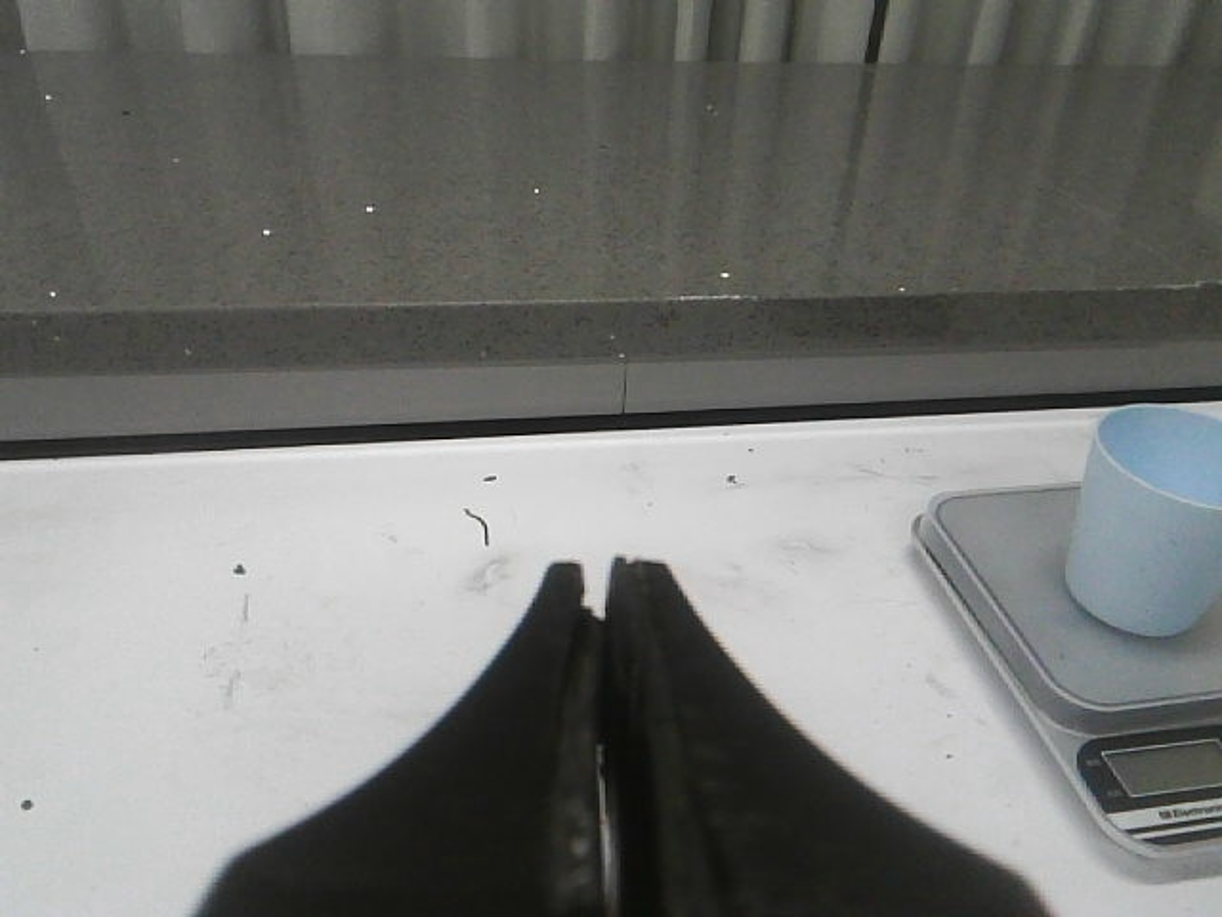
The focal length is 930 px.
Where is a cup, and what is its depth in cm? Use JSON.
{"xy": [1142, 568], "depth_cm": 39.5}
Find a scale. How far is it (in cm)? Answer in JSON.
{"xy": [1121, 705], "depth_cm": 38.8}
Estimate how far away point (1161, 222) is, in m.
0.70
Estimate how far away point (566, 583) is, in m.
0.12
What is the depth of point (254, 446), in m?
0.58
